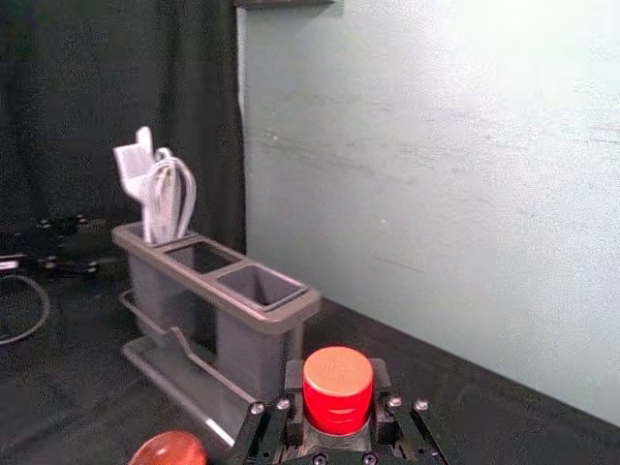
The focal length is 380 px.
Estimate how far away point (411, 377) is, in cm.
45.6
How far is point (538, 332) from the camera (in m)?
0.727
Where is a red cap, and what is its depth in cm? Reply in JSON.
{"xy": [338, 388], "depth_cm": 12.7}
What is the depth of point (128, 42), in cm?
83.9
